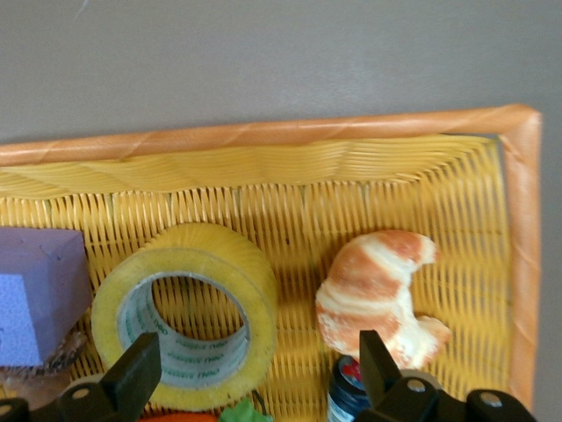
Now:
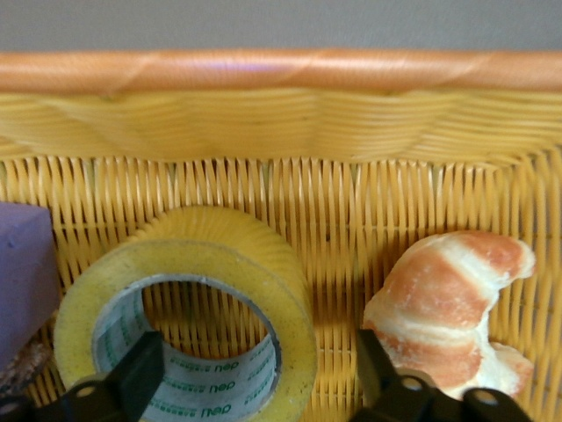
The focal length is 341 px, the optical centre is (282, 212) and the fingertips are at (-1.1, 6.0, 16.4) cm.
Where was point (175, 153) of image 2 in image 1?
[169, 186]
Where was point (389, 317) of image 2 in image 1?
[330, 297]
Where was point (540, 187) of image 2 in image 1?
[436, 195]
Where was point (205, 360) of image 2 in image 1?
[202, 340]
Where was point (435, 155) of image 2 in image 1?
[359, 176]
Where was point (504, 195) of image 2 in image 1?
[415, 202]
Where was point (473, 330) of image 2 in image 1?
[392, 303]
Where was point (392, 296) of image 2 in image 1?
[331, 281]
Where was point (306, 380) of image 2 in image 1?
[268, 344]
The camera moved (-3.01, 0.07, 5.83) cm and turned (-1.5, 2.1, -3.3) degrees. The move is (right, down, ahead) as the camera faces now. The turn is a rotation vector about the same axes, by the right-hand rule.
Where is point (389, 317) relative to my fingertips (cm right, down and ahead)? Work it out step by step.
In image 1: (330, 297)
Lens distortion: small
With the camera's turn undone = (330, 297) rotated by (1.5, -2.1, 3.3) degrees = (312, 289)
Shift in x = 312 − 389 = -77 px
Pixels from centre = 312 − 282 = 30 px
Depth = (focal length × move right − pixels from centre × move ahead) ÷ shift = (341 × (-3.01) − 30 × 5.83) ÷ (-77) = (-1026.41 − 174.9) ÷ (-77) = -1201.31 ÷ (-77) = 15.6 cm
Right of the camera = (x − centre x) × depth ÷ focal length = (389 − 282) × 15.6 ÷ 341 = 4.9 cm
Down from the camera = (y − centre y) × depth ÷ focal length = (317 − 212) × 15.6 ÷ 341 = 4.8 cm
From the fingertips = (right, down, depth) − fingertips = (4.9, 4.8, 15.6) − (-1.1, 6.0, 16.4) = (6.0, -1.2, -0.8) cm
Between the fingers? no
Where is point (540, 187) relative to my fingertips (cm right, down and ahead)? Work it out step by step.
In image 1: (436, 195)
Lens distortion: small
With the camera's turn undone = (436, 195) rotated by (1.5, -2.1, 3.3) degrees = (422, 195)
Shift in x = 422 − 540 = -118 px
Pixels from centre = 422 − 282 = 140 px
Depth = (focal length × move right − pixels from centre × move ahead) ÷ shift = (341 × (-3.01) − 140 × 5.83) ÷ (-118) = (-1026.41 − 816.2) ÷ (-118) = -1842.61 ÷ (-118) = 15.6 cm
Right of the camera = (x − centre x) × depth ÷ focal length = (540 − 282) × 15.6 ÷ 341 = 11.8 cm
Down from the camera = (y − centre y) × depth ÷ focal length = (187 − 212) × 15.6 ÷ 341 = -1.1 cm
From the fingertips = (right, down, depth) − fingertips = (11.8, -1.1, 15.6) − (-1.1, 6.0, 16.4) = (12.9, -7.1, -0.8) cm
Between the fingers? no
